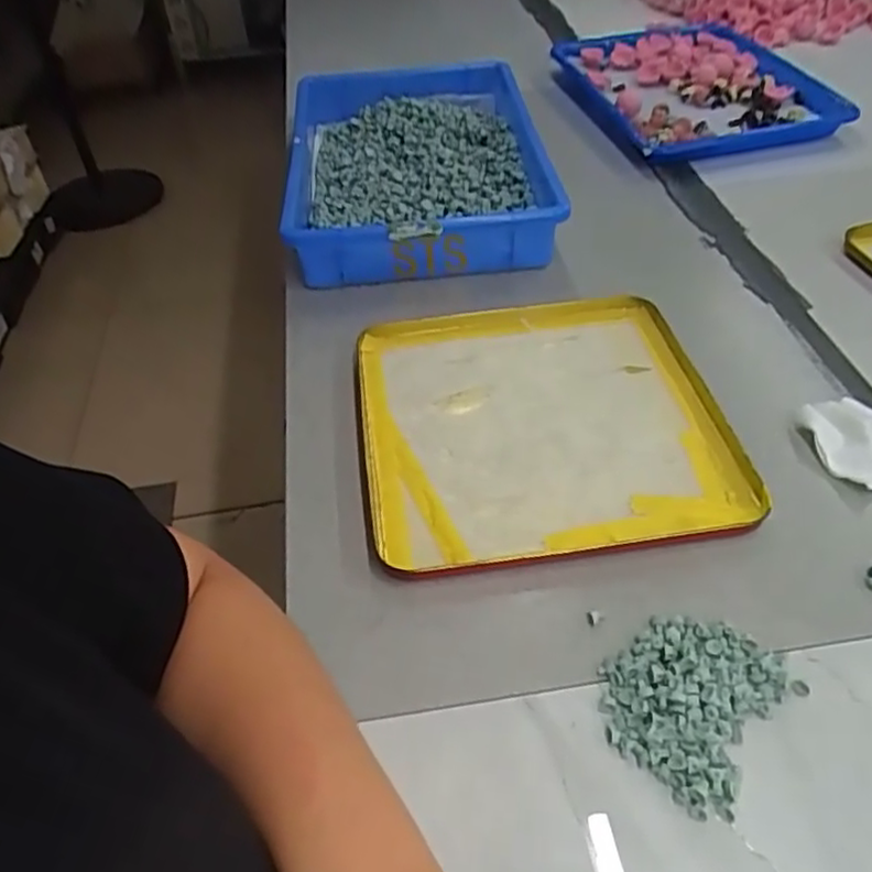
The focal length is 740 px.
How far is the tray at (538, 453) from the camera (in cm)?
52.0
